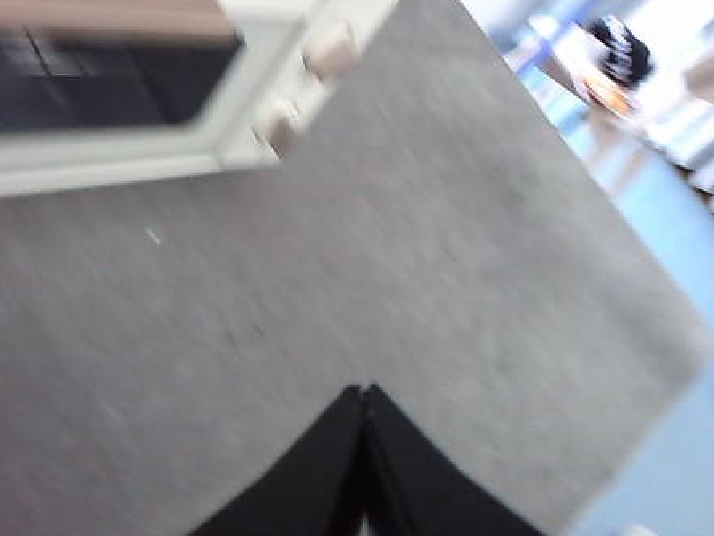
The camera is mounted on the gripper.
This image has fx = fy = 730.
How far away does the spot at pixel (384, 119) sit from the point where this was shot?
[A] 19.6 centimeters
[B] 30.8 centimeters
[C] 48.4 centimeters
[D] 76.1 centimeters
Answer: D
Which is at less depth: the oven at (79, 21) or the spot at pixel (279, 283)?
[A] the oven at (79, 21)
[B] the spot at pixel (279, 283)
Answer: A
Can you tell how far the spot at pixel (493, 531) is from the camera?
[A] 4.3 centimeters
[B] 8.1 centimeters
[C] 2.3 centimeters
[D] 15.3 centimeters
Answer: B
What's the distance to the spot at pixel (517, 105) from the camera position?
[A] 412.3 centimeters
[B] 199.1 centimeters
[C] 96.1 centimeters
[D] 853.7 centimeters
Answer: C
Let me know the depth of the spot at pixel (66, 328).
[A] 44.4 centimeters
[B] 118.7 centimeters
[C] 72.6 centimeters
Answer: A
camera to the spot at pixel (316, 2) distance pls
[A] 76.1 centimeters
[B] 42.8 centimeters
Answer: B
Please tell me the depth of the spot at pixel (84, 291) as seen from the camera.
[A] 118.5 centimeters
[B] 74.1 centimeters
[C] 189.4 centimeters
[D] 46.3 centimeters
Answer: D
